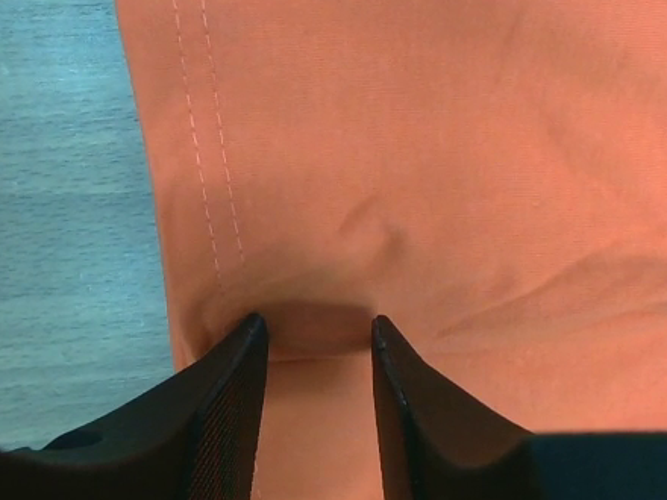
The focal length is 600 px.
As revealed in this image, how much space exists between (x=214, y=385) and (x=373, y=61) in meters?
0.084

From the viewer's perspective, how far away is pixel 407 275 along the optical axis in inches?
6.13

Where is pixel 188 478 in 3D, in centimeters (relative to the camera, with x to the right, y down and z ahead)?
(-1.8, 2.9, 7.5)

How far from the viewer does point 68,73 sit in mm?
135

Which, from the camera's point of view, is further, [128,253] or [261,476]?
[261,476]

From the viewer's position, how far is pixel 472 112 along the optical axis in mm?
145

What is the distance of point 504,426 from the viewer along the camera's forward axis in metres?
0.080

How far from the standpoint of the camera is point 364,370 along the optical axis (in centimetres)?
16.5

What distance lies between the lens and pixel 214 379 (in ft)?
0.325

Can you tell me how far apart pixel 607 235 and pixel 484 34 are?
0.207 feet

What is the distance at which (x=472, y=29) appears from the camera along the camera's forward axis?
0.139 meters

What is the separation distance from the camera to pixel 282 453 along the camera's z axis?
16.9 centimetres

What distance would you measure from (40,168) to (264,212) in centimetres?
5.4

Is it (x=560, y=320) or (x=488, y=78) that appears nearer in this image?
(x=488, y=78)

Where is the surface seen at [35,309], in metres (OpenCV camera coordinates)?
(-0.076, 0.015, 0.151)

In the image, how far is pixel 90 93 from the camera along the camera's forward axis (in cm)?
13.7

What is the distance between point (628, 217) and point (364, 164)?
0.073 meters

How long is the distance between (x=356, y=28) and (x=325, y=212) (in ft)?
0.145

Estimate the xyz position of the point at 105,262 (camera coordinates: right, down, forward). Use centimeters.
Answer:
(-5.7, 0.3, 14.9)

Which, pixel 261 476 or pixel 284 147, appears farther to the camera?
pixel 261 476

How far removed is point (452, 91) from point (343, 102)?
1.05 inches
